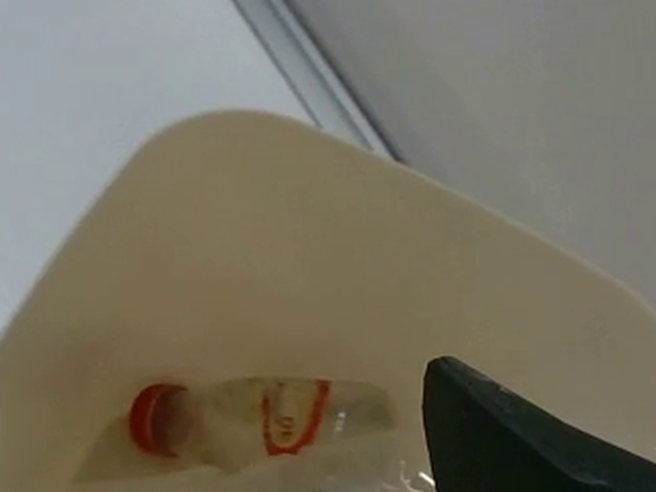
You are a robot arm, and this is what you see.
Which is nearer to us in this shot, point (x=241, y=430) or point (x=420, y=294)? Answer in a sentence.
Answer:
Out of point (x=241, y=430) and point (x=420, y=294), closest to the camera is point (x=420, y=294).
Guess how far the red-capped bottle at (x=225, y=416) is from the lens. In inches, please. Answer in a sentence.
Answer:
The red-capped bottle at (x=225, y=416) sits 16.6 in from the camera.
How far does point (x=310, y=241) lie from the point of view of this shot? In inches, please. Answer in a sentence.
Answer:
Point (x=310, y=241) sits 11.9 in from the camera.
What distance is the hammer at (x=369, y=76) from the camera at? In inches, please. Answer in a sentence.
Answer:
This image doesn't seem to have a hammer in it.
